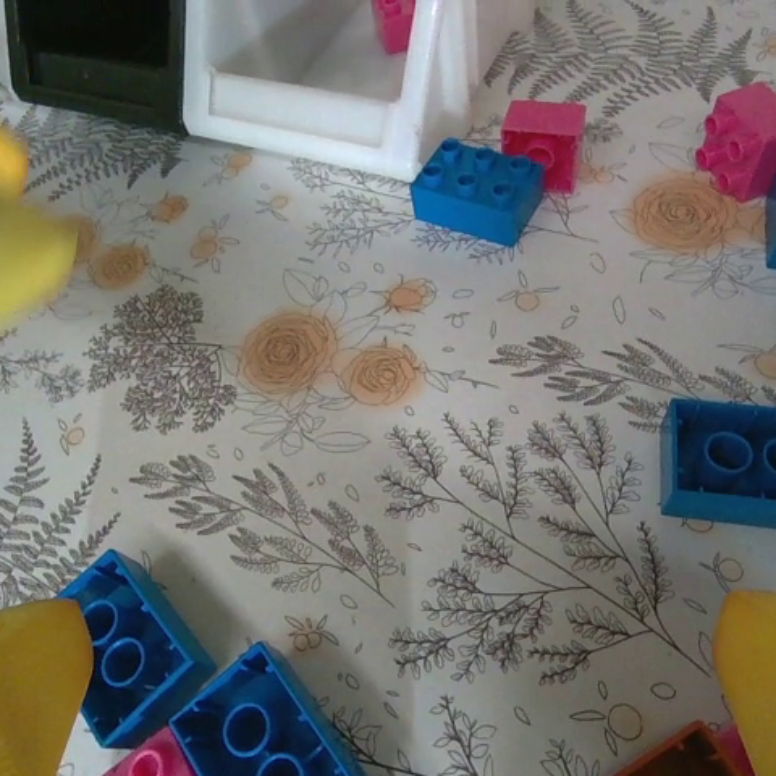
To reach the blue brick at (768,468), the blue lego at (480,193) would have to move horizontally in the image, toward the right.
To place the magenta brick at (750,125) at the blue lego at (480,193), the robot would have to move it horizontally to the left in the image.
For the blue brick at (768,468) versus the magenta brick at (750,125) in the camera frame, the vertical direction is down.
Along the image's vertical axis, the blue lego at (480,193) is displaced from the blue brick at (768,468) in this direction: up.
